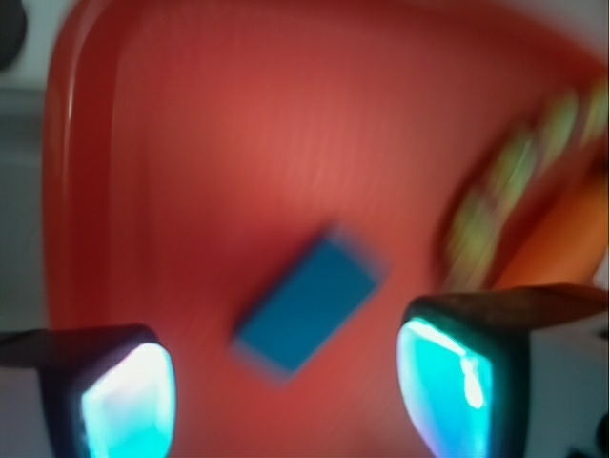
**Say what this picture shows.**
A blurry close-up from a gripper's camera shows a blue block in a red container, with some orange and striped items off to the right.

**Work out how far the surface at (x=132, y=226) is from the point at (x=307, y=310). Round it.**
As the crow flies, the surface at (x=132, y=226) to the point at (x=307, y=310) is 8 centimeters.

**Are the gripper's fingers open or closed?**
The gripper's fingers are open, with a gap between them.

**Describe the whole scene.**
The camera looks down into a red container with a blue rectangular block lying on its bottom. At the right are an orange object and a curved item with pale green and whitish stripes, both out of focus. Two gripper fingers with shiny cyan pads reach in from the lower corners, and a grey surface shows along the left edge.

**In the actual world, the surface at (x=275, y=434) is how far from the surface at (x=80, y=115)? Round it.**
Measured point to point, the surface at (x=275, y=434) and the surface at (x=80, y=115) are 16 centimeters apart.

